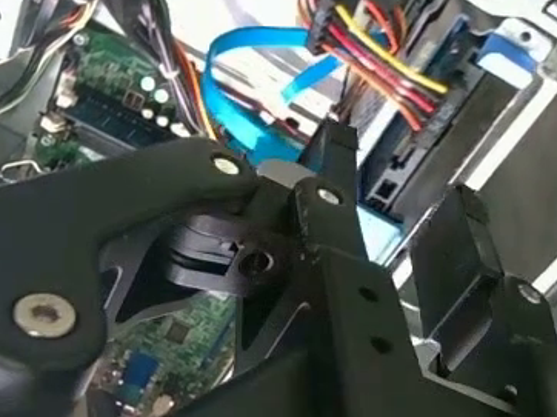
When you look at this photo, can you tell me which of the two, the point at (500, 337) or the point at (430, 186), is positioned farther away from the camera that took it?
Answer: the point at (430, 186)
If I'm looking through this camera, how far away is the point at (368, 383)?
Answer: 7.5 centimeters
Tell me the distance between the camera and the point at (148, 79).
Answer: 35.4 centimeters
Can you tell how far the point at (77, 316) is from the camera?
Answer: 7.3 centimeters
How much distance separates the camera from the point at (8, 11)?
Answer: 19.7 centimeters
